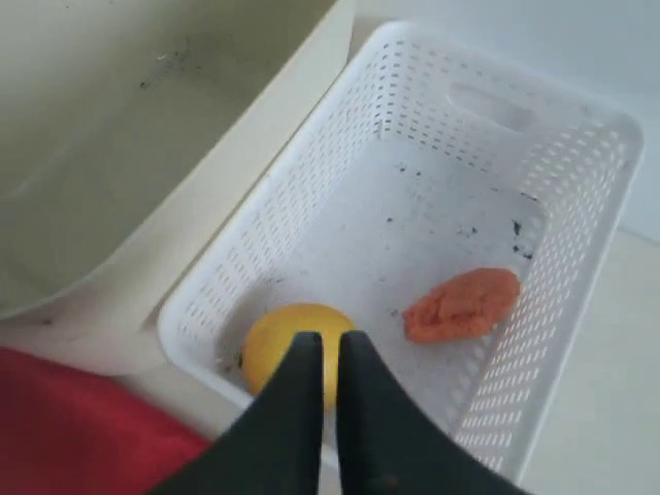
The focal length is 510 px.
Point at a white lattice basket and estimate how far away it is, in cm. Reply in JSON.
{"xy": [300, 205], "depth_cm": 28.1}
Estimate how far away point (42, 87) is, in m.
0.304
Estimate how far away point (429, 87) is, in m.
0.297
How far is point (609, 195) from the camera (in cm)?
24.1
